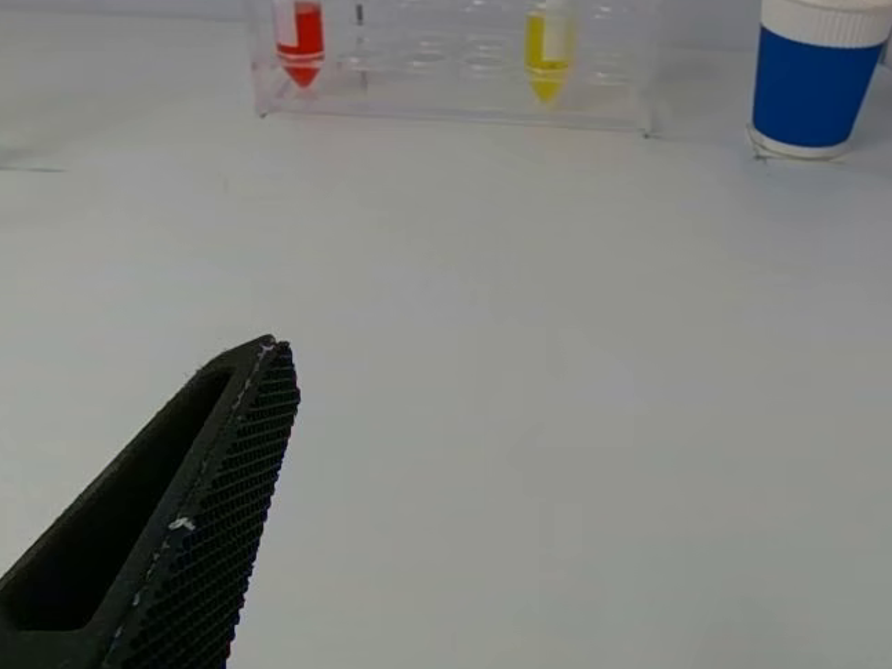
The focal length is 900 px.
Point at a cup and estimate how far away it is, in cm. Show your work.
Pixel: (830, 7)
Edges: (759, 58), (874, 67)
Size in pixels = √((874 − 759)² + (67 − 58)²) = 115 px
Actual size ≈ 6.2 cm
Depth = focal length × actual size / size in pixels = 900 × 6.2 / 115 = 48.5 cm
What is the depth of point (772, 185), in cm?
49.4
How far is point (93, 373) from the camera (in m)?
0.334
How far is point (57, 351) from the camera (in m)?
0.344
